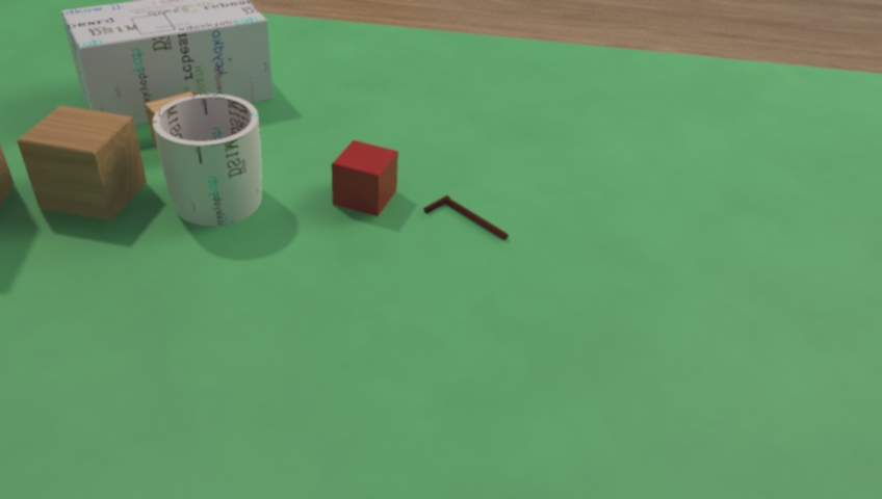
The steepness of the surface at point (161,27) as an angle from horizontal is 0 degrees.
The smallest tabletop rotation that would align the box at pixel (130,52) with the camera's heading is 56 degrees.
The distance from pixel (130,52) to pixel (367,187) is 17cm.
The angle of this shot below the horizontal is 39 degrees.
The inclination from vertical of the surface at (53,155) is 0 degrees.
